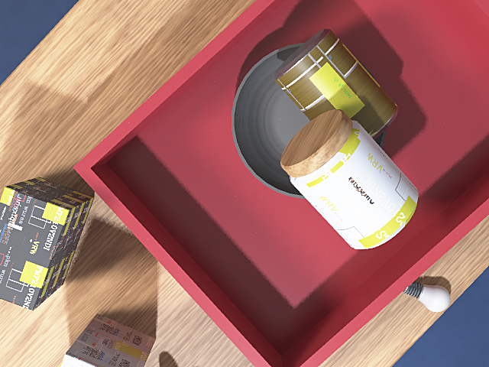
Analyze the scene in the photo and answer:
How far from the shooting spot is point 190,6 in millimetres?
1218

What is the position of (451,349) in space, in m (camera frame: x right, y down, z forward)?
(0.359, 0.289, 2.016)

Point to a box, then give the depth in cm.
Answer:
(38,238), 106.2 cm

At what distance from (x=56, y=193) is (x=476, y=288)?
1056 mm

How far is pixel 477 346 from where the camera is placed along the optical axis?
6.613 feet

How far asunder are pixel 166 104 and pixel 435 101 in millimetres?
283

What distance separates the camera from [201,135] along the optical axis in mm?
1223

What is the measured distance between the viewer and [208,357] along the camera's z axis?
1.239 metres

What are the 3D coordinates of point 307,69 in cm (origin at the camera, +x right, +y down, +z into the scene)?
(6.0, -10.9, 110.7)

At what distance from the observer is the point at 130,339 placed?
1183mm

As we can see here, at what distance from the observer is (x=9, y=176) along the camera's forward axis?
48.41 inches

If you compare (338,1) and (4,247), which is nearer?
(4,247)

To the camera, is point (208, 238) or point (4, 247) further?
point (208, 238)

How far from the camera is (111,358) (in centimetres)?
107.9

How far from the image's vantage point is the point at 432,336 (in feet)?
6.611

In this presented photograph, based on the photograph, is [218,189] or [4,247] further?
[218,189]

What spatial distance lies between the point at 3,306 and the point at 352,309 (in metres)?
0.374

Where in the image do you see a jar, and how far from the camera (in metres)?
[350,180], 1.053 metres

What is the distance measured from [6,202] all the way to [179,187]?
8.81 inches
